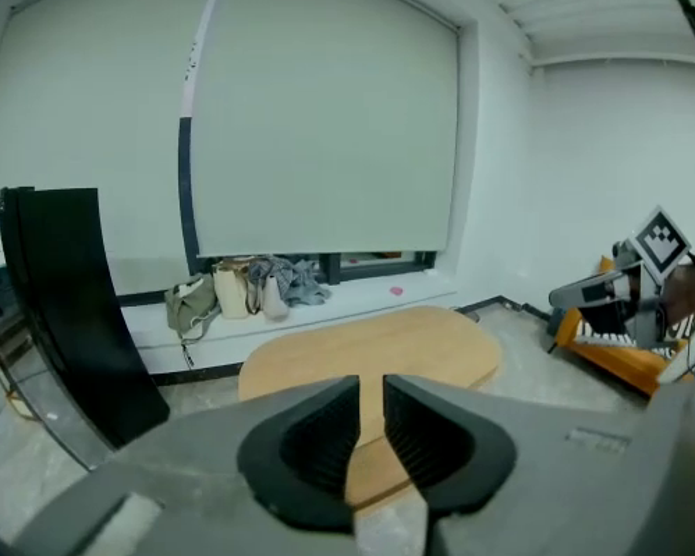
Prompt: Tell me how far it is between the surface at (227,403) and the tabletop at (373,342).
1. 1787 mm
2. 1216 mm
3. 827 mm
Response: 3

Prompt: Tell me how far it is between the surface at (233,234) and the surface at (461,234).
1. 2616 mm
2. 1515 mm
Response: 2

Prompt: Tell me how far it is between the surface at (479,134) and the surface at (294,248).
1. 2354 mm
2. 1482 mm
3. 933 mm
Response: 2

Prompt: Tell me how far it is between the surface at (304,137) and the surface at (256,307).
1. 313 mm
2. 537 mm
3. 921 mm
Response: 3

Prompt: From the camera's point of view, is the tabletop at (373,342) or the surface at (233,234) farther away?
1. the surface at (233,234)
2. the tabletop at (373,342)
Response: 1

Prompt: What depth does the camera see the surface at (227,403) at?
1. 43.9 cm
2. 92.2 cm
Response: 2

